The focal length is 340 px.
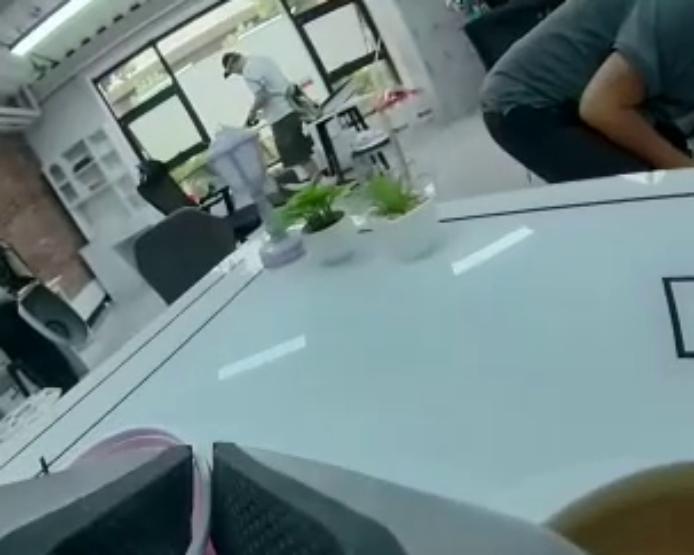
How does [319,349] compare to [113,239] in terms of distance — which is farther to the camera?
[113,239]

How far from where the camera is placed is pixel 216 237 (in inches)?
51.72

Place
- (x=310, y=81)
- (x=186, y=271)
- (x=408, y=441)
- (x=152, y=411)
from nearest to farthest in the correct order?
(x=408, y=441) → (x=152, y=411) → (x=186, y=271) → (x=310, y=81)

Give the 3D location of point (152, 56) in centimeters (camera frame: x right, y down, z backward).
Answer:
(-203.7, -267.2, -318.7)

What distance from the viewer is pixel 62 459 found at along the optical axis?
22.4cm

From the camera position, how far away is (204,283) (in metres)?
0.492

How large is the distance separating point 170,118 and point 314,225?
410.0 cm

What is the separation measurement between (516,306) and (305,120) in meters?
3.141

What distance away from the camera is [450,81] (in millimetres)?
3910

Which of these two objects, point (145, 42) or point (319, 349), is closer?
point (319, 349)

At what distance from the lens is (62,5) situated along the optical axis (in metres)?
1.515

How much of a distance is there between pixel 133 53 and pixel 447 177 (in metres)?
3.612

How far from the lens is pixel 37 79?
8.319 ft

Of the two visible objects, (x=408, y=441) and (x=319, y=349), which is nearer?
(x=408, y=441)

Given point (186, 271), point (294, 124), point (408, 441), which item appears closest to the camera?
point (408, 441)

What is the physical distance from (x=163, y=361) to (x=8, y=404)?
5.990ft

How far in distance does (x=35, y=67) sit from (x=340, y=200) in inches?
169.10

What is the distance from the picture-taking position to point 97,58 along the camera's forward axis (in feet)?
9.284

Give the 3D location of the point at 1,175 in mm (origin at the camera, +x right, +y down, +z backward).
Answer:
(-3322, -1104, -2193)

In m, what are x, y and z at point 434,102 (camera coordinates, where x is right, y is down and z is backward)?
(1.090, -1.947, -3.969)

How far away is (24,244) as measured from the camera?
2274mm

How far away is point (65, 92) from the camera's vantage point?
2.750 metres

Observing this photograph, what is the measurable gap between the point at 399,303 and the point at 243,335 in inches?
5.91
